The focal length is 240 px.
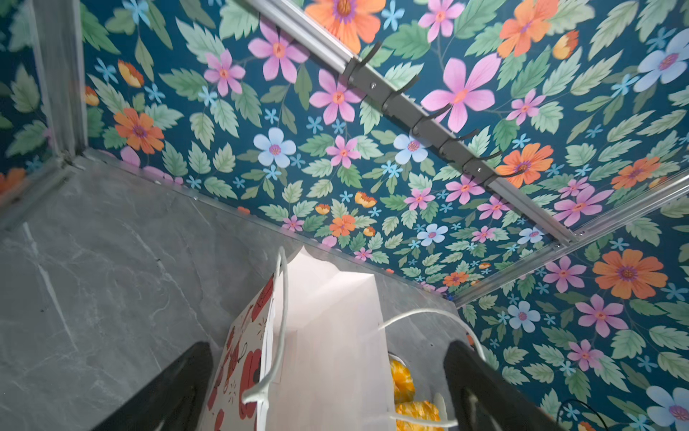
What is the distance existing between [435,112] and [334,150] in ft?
0.69

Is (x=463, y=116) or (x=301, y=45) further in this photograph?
(x=463, y=116)

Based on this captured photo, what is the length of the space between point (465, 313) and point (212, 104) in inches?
40.37

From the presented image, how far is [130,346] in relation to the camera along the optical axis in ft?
1.12

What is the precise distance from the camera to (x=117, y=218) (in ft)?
1.42

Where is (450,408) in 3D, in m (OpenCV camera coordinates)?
(0.299, 0.446, 0.600)

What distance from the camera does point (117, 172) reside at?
481 millimetres

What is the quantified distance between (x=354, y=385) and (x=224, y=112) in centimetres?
47.6

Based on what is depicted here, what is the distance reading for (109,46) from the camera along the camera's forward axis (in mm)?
389

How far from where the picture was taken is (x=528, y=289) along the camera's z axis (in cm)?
77.2

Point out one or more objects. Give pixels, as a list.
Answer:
- cord handle (284, 317)

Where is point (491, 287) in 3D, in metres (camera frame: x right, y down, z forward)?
(0.571, 0.231, 0.852)

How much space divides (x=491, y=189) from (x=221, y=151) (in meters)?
0.65

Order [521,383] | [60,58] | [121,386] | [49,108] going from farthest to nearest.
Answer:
[521,383] > [49,108] > [60,58] > [121,386]

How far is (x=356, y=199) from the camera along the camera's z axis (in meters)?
0.62

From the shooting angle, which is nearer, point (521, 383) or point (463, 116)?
point (463, 116)

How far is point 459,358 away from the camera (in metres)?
0.09

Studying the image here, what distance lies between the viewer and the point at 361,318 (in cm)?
29.6
